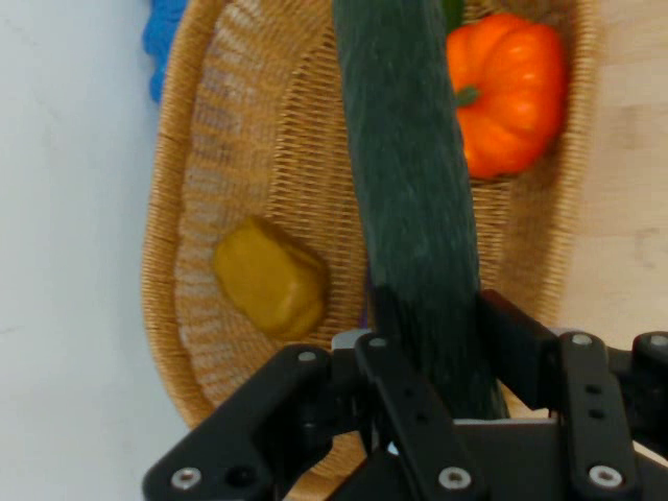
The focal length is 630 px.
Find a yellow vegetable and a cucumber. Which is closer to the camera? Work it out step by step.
Yellow vegetable: at (275, 281), depth ~ 38.9 cm
Cucumber: at (404, 136), depth ~ 18.6 cm
Depths: 18.6 < 38.9
Closer to the camera: cucumber
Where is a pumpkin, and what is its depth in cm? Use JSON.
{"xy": [506, 65], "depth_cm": 31.2}
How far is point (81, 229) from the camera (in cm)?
55.4
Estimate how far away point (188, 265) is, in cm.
43.3
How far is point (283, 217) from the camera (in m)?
0.446
